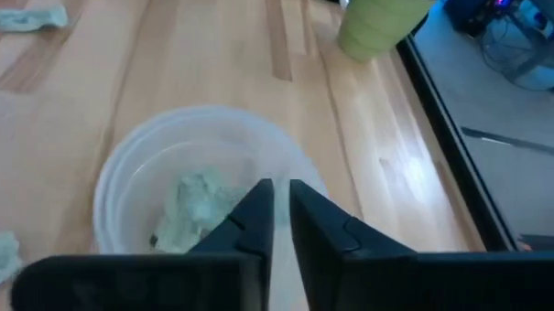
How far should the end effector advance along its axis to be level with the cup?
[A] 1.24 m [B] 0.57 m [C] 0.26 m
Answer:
[C]
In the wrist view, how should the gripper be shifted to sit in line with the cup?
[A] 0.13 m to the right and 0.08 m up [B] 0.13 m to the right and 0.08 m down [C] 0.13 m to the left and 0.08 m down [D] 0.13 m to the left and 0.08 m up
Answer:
[A]
